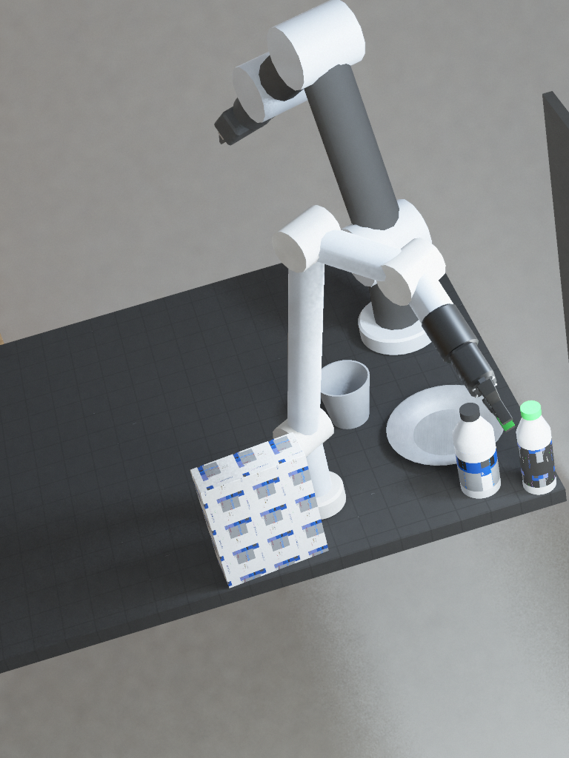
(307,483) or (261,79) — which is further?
(261,79)

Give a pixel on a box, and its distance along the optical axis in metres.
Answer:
(260,509), 2.391 metres

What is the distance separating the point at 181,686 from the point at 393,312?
1156 millimetres

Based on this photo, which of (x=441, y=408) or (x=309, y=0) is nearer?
(x=441, y=408)

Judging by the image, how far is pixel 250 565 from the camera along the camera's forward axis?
2.45 metres

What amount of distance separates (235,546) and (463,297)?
2097 millimetres

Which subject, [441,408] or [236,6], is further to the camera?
[236,6]

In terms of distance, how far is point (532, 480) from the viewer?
8.123ft

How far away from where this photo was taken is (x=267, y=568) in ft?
8.09

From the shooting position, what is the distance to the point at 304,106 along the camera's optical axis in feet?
17.41

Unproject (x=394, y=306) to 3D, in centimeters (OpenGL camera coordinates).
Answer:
(18.7, 12.3, -277.6)

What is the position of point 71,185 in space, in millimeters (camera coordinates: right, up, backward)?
(-679, 617, -5202)

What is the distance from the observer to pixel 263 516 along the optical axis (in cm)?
240.1

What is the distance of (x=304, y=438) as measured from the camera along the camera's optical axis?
7.997ft

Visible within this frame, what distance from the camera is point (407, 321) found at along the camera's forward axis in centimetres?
280.1

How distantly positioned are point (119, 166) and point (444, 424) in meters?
2.81

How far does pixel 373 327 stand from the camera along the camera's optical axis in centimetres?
282.4

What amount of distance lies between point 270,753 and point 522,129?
2.34m

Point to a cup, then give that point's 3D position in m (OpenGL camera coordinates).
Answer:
[346, 393], at (0.103, -0.024, -2.722)
